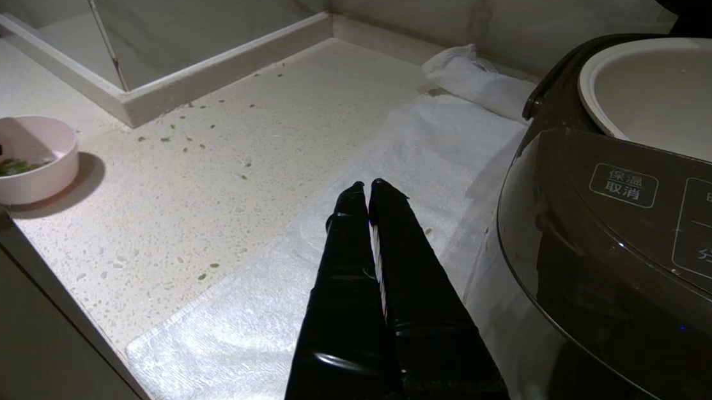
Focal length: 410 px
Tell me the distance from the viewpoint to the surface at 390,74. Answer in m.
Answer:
roughly 0.672 metres
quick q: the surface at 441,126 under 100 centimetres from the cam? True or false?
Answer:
true
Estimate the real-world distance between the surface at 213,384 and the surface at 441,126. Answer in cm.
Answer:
roughly 40.1 centimetres
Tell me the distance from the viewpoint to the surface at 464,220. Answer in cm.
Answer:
roughly 42.5 centimetres
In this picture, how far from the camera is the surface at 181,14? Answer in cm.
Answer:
roughly 55.5 centimetres
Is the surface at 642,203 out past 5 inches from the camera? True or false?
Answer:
true
